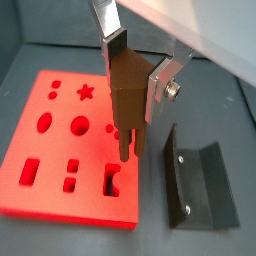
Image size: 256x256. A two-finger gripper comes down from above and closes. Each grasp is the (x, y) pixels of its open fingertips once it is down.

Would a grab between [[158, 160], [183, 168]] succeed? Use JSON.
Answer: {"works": true}

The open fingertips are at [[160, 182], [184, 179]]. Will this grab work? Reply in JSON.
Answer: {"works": true}

